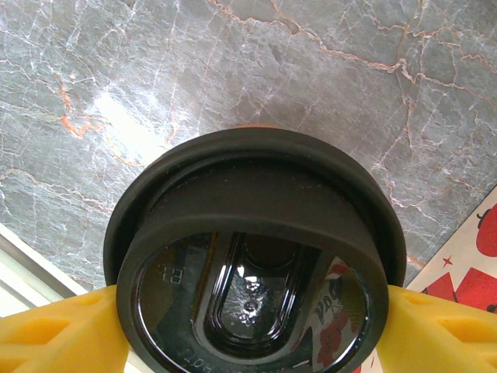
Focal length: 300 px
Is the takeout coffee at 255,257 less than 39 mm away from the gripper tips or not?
yes

